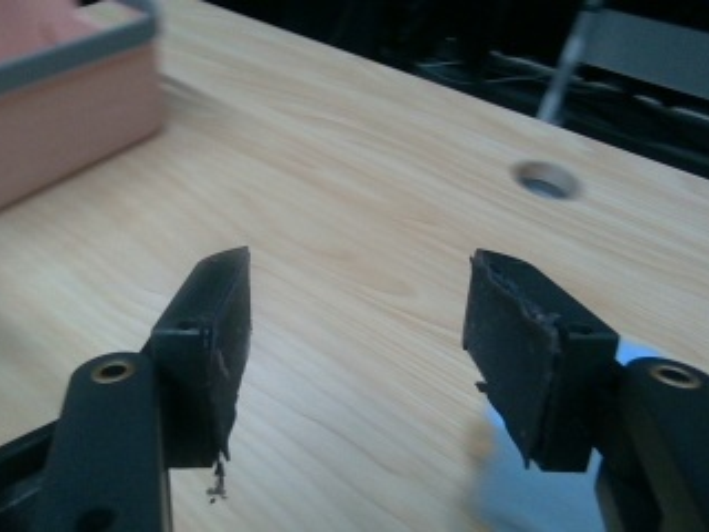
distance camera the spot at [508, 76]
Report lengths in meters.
about 1.877 meters
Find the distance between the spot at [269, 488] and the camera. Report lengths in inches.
about 7.7 inches
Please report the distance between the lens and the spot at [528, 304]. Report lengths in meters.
about 0.082 meters
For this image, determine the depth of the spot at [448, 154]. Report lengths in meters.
about 0.388 meters
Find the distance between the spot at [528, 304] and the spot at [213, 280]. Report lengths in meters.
about 0.054 meters
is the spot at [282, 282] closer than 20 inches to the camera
yep
